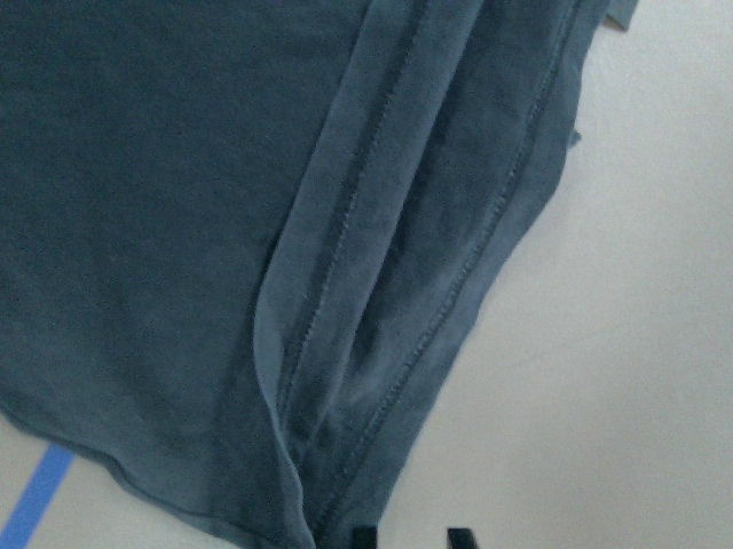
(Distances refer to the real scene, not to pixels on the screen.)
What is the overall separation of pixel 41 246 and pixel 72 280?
0.051 ft

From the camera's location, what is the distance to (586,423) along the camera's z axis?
9.59 inches

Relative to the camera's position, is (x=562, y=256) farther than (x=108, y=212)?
Yes

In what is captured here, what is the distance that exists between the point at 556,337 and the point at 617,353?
0.033 metres

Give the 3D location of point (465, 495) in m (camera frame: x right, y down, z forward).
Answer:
(0.043, 0.098, 0.231)

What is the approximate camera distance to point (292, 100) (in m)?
0.204

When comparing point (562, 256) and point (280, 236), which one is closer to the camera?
point (280, 236)

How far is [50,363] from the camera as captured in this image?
0.609 feet

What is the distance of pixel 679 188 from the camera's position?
0.251 meters

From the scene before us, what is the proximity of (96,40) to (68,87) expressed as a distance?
20 mm

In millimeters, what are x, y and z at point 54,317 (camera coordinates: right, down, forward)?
(-110, 16, 185)

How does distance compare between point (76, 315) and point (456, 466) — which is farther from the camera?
point (456, 466)

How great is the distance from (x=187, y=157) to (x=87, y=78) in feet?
0.140

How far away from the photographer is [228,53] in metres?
0.198

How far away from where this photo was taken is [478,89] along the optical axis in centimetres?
21.5

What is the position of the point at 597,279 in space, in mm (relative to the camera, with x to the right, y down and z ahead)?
(105, 3, 242)

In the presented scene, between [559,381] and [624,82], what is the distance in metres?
0.140

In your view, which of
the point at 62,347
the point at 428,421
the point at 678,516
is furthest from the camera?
the point at 678,516

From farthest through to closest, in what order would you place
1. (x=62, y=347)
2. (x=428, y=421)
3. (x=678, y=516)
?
(x=678, y=516)
(x=428, y=421)
(x=62, y=347)

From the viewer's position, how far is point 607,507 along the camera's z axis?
0.248 metres

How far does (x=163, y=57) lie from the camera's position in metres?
0.193

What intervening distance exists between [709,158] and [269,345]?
224mm

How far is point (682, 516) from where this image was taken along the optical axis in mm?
257
